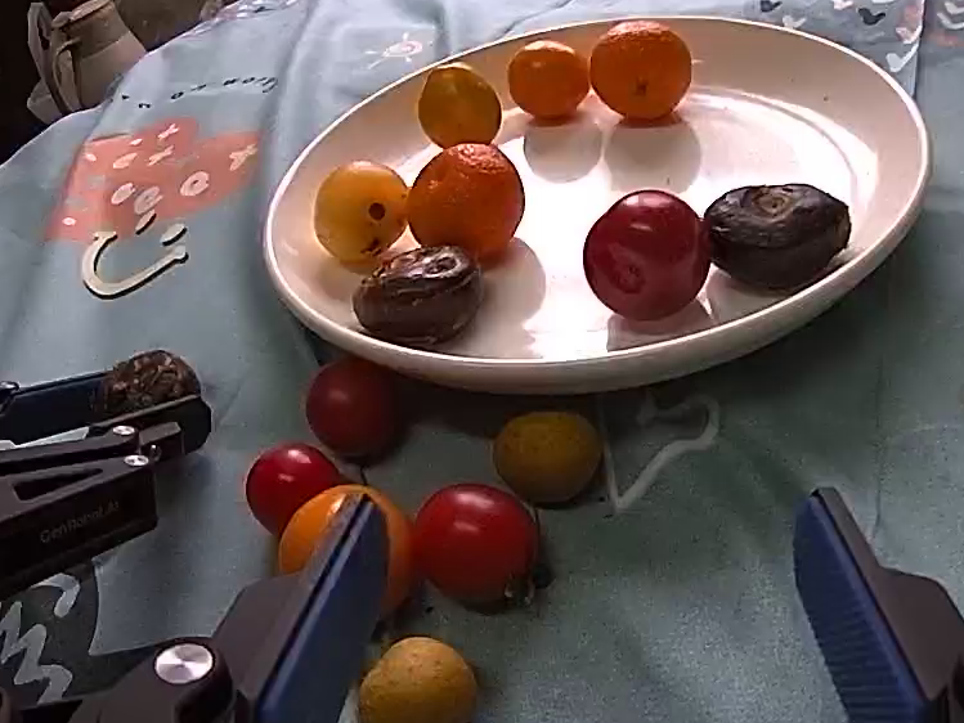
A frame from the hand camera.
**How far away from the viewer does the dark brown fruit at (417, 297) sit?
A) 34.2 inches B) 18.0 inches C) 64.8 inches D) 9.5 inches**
D) 9.5 inches

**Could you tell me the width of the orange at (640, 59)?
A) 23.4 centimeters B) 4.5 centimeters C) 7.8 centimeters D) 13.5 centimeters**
B) 4.5 centimeters

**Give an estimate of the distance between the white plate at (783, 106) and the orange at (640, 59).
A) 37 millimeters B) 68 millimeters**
B) 68 millimeters

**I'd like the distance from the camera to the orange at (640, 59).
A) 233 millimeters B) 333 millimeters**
B) 333 millimeters

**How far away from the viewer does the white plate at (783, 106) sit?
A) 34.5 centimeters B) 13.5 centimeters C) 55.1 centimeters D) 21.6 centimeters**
A) 34.5 centimeters

